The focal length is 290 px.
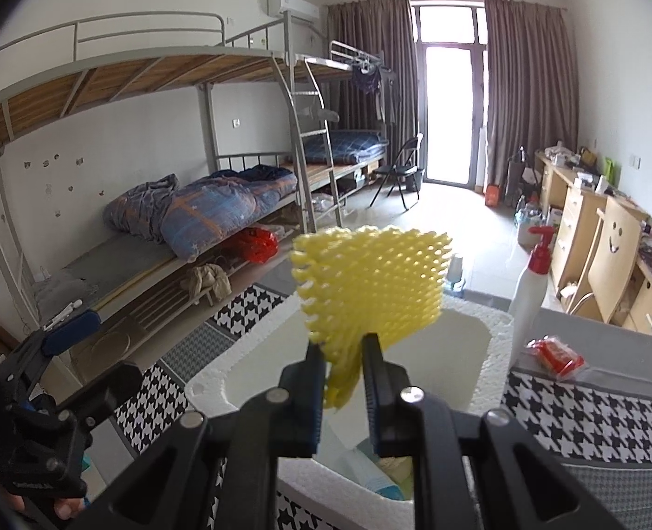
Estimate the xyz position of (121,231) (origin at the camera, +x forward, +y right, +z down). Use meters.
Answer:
(1.653, -1.476, -0.245)

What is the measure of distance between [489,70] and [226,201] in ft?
10.70

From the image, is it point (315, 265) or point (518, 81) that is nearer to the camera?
point (315, 265)

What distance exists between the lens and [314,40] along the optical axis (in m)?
3.00

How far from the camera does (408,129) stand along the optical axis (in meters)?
3.19

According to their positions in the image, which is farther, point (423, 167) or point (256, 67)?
point (423, 167)

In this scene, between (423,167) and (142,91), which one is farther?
(423,167)

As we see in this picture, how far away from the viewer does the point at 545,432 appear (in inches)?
8.39

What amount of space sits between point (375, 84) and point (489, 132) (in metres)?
1.49

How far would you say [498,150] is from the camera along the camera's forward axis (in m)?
2.74

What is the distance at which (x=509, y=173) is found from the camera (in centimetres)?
247.2

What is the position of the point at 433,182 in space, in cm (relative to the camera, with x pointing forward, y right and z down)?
(358.3, 144.7, -112.8)

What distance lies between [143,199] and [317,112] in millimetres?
1366

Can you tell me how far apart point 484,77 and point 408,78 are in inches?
38.06

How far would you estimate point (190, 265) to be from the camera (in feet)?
5.67

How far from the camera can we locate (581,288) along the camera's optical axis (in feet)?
3.27

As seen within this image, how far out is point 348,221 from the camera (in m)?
2.61

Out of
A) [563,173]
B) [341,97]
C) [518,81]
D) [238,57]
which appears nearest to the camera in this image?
[238,57]

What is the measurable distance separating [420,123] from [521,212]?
1.88 metres

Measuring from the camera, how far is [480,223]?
2433mm

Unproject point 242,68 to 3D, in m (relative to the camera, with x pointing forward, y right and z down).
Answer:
(1.701, -0.649, -1.468)

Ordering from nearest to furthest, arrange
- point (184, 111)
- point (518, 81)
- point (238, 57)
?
1. point (238, 57)
2. point (184, 111)
3. point (518, 81)

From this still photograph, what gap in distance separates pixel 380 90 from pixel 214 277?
271.7cm
